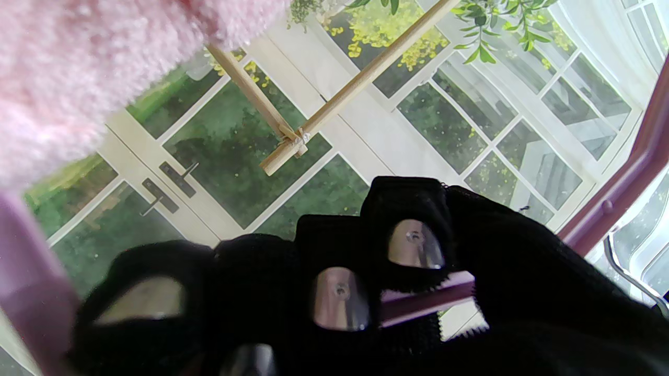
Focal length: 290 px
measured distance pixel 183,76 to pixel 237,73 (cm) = 26.1
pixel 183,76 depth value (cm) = 48.1
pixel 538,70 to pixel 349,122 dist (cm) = 39.9
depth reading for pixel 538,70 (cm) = 56.0
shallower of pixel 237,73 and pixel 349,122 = pixel 237,73
